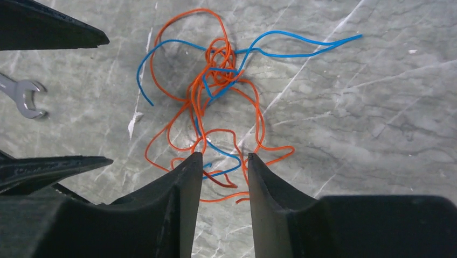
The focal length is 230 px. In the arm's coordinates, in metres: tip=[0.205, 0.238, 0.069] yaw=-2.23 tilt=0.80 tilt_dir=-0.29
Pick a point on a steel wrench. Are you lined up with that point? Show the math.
Steel wrench: pixel (14, 88)
Where the gripper would land if lowered straight down: (250, 140)
Gap right in the image ≈ -0.302 m
Gap up in the image ≈ 0.049 m
Image right, in the arm's axes = (cos(yaw), sin(yaw)) = (cos(-2.23), sin(-2.23)) = (-0.612, -0.790)
Image up, in the arm's axes = (-sin(yaw), cos(yaw)) = (0.790, -0.612)
Move = gap right * image right + gap up * image up = -0.302 * (-0.612, -0.790) + 0.049 * (0.790, -0.612) = (0.224, 0.209) m
New position = tip + move = (0.205, 0.238) + (0.224, 0.209) = (0.429, 0.447) m
Length of the move = sqrt(0.224^2 + 0.209^2) = 0.306 m
Lined up (within 0.02 m)? 0.306 >= 0.02, so no
